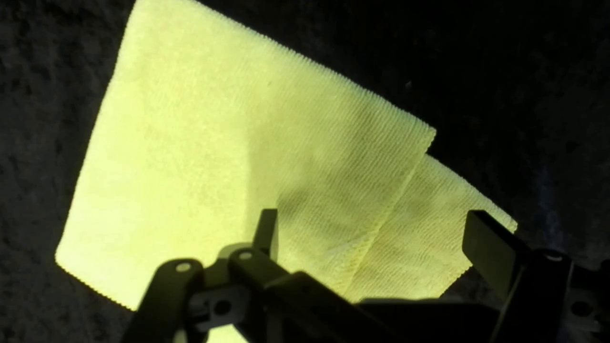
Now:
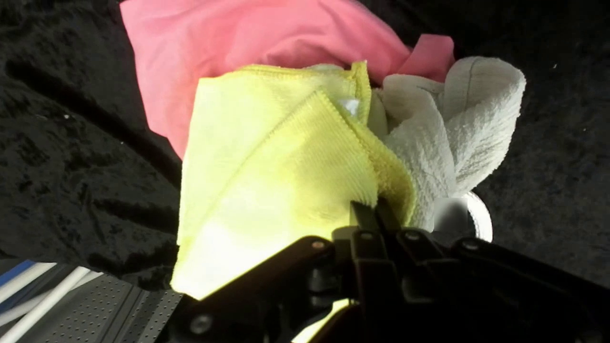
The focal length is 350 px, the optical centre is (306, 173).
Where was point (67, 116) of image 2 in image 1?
out of view
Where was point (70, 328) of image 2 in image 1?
out of view
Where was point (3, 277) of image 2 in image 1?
out of view
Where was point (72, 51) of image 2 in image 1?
out of view
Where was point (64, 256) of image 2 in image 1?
out of view
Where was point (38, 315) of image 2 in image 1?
out of view
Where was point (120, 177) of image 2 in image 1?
out of view
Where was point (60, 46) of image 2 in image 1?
out of view
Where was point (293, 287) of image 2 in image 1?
on the gripper
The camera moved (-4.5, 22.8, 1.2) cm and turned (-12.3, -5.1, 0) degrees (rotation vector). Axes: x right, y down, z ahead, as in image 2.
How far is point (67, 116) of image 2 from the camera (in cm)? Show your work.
Same point in image 1: out of view, so can't triangulate
Estimated depth: about 35.5 cm
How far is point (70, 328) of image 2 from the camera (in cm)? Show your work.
Same point in image 1: out of view, so can't triangulate
Estimated depth: about 101.9 cm
